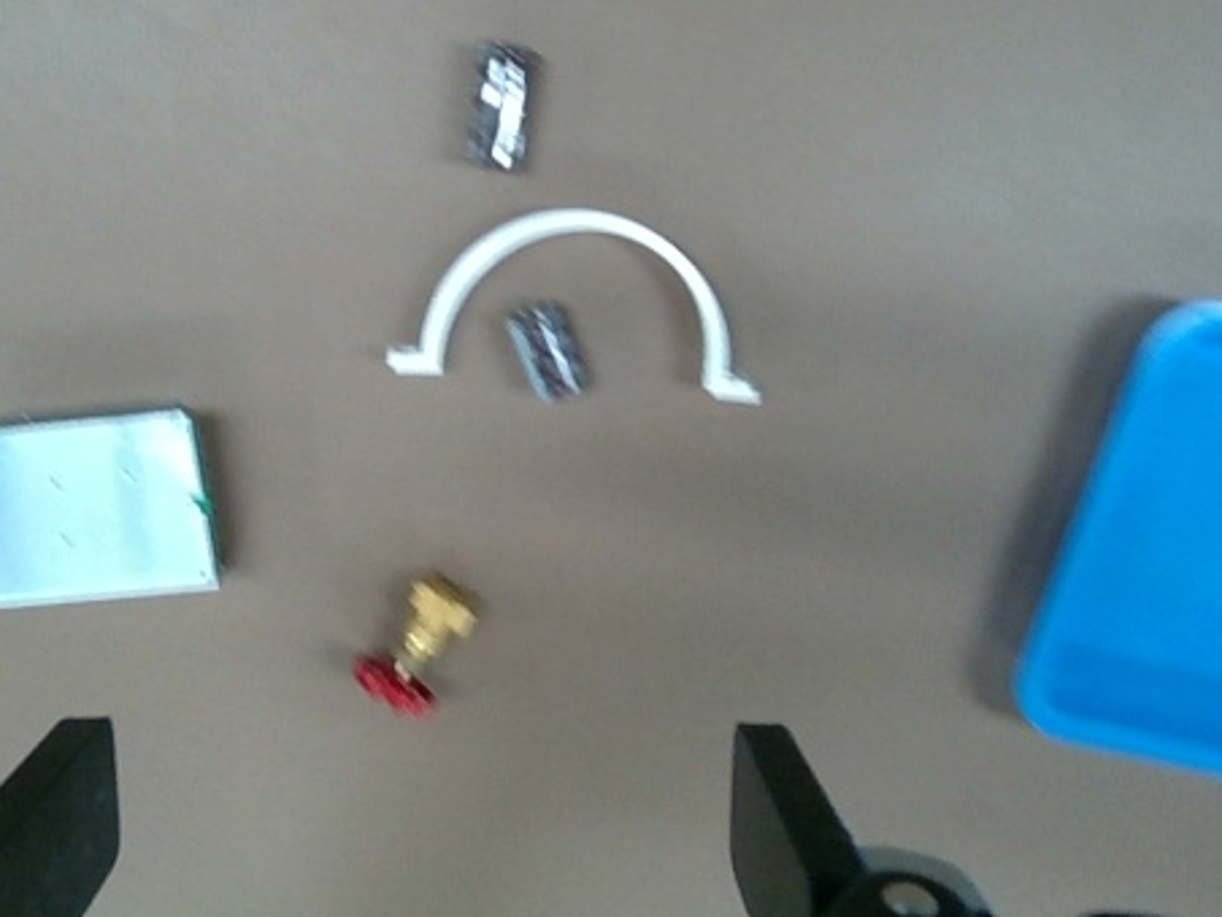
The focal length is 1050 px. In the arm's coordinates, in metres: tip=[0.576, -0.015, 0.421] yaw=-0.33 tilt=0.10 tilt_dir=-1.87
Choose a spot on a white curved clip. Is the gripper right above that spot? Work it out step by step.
White curved clip: at (417, 361)
Spot straight below the gripper: (469, 355)
Offset right in the picture ≈ -0.028 m
Offset up in the picture ≈ 0.001 m
Picture right, in the arm's axes = (cos(yaw), sin(yaw)) = (cos(-0.33), sin(-0.33)) = (0.946, -0.324)
Picture up, in the arm's axes = (-sin(yaw), cos(yaw)) = (0.324, 0.946)
Move = offset right * picture right + offset up * picture up = -0.028 * (0.946, -0.324) + 0.001 * (0.324, 0.946) = (-0.026, 0.010) m
Goal = tip + move = (0.576, -0.015) + (-0.026, 0.010) = (0.550, -0.005) m
Distance to move = sqrt((-0.026)^2 + 0.010^2) = 0.028 m
Lined up (within 0.02 m)? 0.028 >= 0.02, so no
